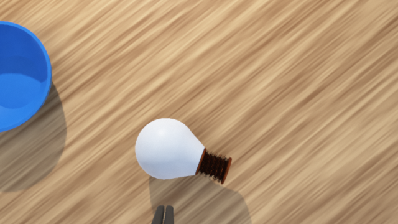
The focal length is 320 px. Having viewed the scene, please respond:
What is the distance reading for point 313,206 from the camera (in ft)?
0.993

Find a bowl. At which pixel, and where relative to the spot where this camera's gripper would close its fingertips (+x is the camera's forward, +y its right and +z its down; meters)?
[22,75], offset (0.155, -0.160, -0.087)

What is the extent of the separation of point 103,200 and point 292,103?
0.680 feet

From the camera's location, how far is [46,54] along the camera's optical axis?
11.54 inches

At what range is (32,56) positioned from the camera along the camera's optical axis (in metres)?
0.321

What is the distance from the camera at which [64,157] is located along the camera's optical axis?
31.7 cm

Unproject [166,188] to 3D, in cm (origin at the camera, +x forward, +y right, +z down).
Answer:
(31.0, -3.2, 7.4)

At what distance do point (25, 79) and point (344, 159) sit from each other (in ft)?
1.061

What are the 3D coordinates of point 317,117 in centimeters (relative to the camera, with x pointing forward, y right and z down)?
(31.1, 11.5, 0.5)

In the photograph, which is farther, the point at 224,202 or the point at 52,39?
the point at 52,39

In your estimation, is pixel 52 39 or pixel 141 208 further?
pixel 52 39

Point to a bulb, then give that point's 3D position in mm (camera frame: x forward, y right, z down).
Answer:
(176,152), at (262, -18, 33)

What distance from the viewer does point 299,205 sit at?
0.995ft

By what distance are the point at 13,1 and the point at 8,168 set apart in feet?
0.567

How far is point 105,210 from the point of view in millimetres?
310

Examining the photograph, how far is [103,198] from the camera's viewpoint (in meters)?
0.311

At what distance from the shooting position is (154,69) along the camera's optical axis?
1.055 ft

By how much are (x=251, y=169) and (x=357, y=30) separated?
173mm
